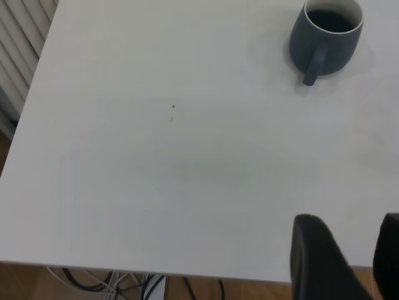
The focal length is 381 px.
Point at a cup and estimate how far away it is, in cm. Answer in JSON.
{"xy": [326, 35], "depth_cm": 50.1}
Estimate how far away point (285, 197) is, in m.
0.49
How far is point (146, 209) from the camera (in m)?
0.49
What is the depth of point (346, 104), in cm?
54.3
